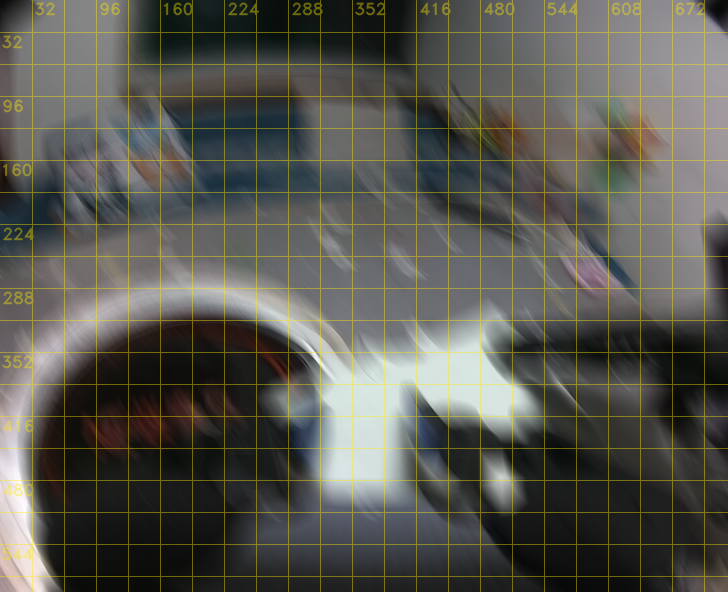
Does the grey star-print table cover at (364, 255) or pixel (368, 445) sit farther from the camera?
the grey star-print table cover at (364, 255)
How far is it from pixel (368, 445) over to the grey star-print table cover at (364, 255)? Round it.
approx. 24 centimetres
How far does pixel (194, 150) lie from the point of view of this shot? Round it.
approx. 136 centimetres
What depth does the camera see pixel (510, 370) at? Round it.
approx. 21 centimetres
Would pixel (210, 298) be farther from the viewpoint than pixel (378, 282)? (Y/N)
N
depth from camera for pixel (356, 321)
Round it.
approx. 28 centimetres
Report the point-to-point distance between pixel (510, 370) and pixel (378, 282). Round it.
approx. 16 centimetres
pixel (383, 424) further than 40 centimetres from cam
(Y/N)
N
